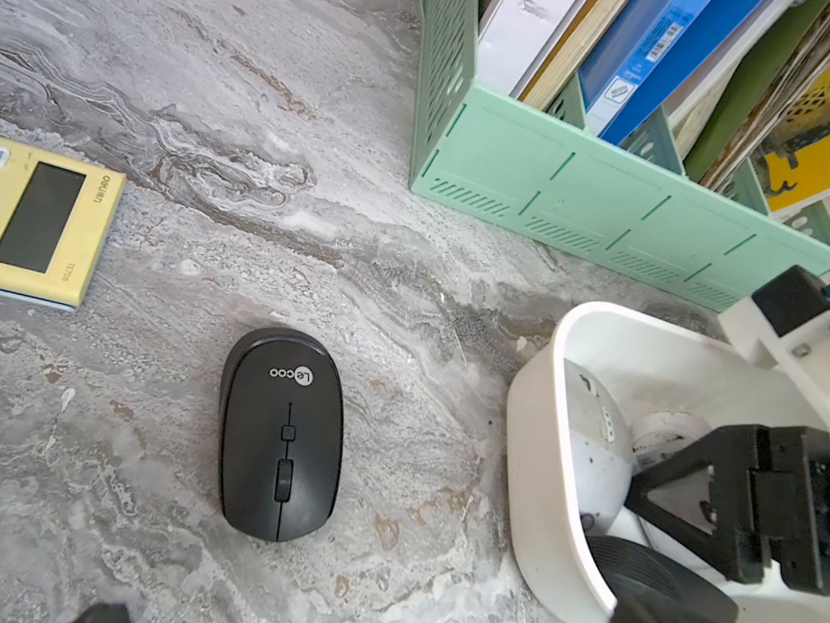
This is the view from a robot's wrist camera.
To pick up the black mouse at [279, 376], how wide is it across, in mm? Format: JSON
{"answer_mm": 54}
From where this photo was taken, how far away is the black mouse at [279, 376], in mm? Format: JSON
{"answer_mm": 236}
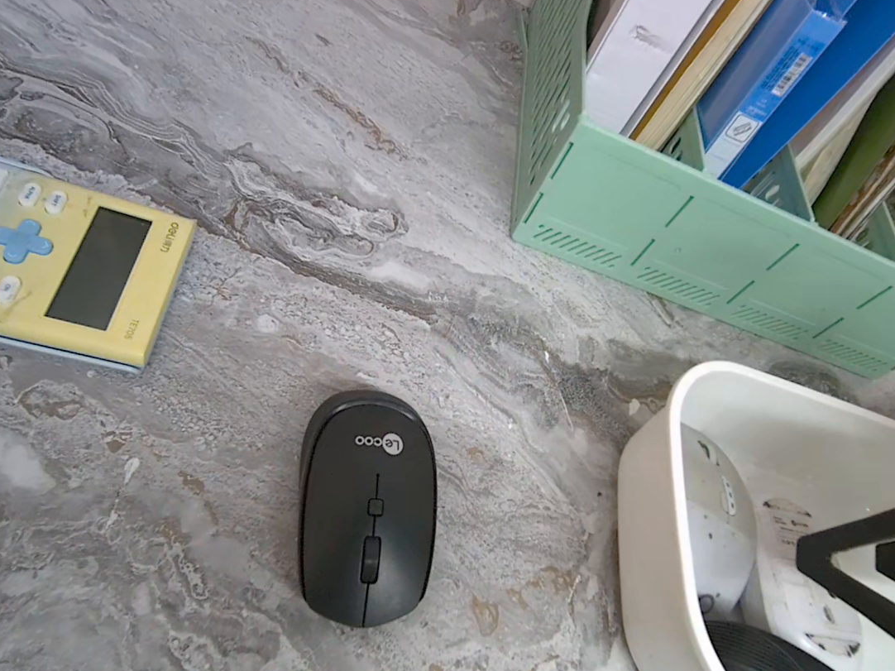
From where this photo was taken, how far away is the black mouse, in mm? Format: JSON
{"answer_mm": 228}
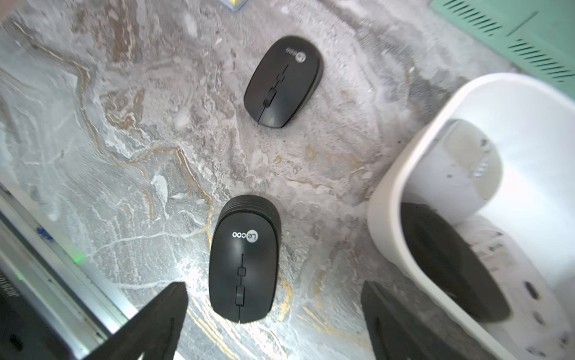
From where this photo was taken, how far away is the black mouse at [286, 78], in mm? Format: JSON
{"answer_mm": 198}
